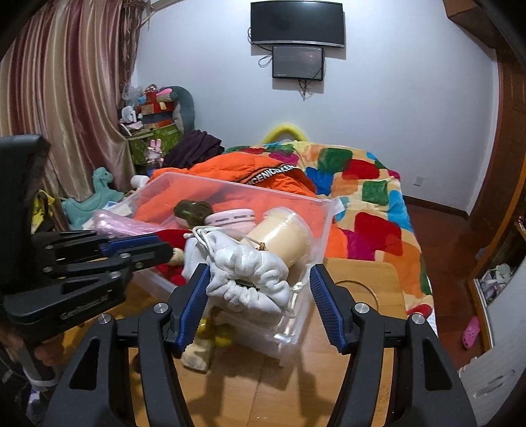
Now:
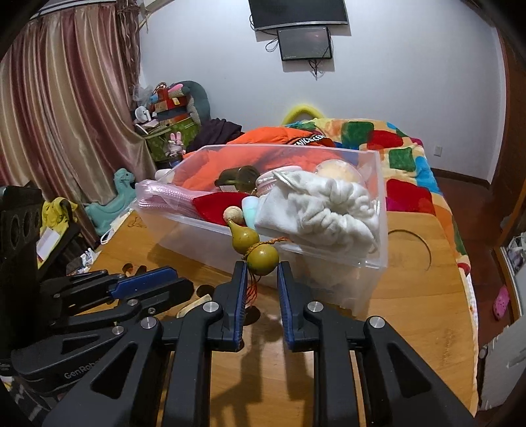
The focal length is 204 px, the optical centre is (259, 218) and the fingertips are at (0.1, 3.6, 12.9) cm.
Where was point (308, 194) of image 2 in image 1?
[215, 264]
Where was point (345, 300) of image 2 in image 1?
[270, 353]
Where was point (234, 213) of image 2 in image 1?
[175, 256]
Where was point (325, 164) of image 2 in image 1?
[274, 211]
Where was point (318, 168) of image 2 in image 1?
[265, 216]
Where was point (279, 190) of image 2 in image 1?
[199, 251]
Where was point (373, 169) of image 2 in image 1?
[323, 218]
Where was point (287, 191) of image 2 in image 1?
[206, 252]
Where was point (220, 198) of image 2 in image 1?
[166, 236]
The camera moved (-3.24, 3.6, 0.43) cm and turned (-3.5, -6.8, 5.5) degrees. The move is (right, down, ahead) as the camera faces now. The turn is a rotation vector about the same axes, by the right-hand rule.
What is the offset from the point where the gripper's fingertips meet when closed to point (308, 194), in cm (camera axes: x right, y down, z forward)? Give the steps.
Same point in image 1: (215, 264)
Lens distortion: small
Without the rotation = (215, 264) rotated by (3.5, 6.8, -5.5) degrees = (244, 253)
Disparity in x = 244 - 308 = -64 px
Pixels from centre = 244 - 259 = -15 px
Depth = (focal length * move right - pixels from centre * move ahead) / disparity = (204 * (-3.24) - (-15) * 0.43) / (-64) = (-660.96 - (-6.45)) / (-64) = -654.51 / (-64) = 10.2 cm
Right of the camera = (x - centre x) * depth / focal length = (308 - 259) * 10.2 / 204 = 2.4 cm
Down from the camera = (y - centre y) * depth / focal length = (194 - 218) * 10.2 / 204 = -1.2 cm
Offset = (right, down, depth) - fingertips = (2.4, -1.2, 10.2) - (0.1, 3.6, 12.9) = (2.3, -4.8, -2.7) cm
Would the fingertips close on that exact spot? no
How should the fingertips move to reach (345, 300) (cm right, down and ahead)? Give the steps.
Same point in image 1: (270, 353)
Lens distortion: too large to triangulate
Estimated depth: about 14.2 cm
Right of the camera: about 6.9 cm
Down from the camera: about 6.6 cm
Offset = (right, down, depth) - fingertips = (6.9, 6.6, 14.2) - (0.1, 3.6, 12.9) = (6.8, 3.0, 1.3) cm
Would the fingertips close on that exact spot? no
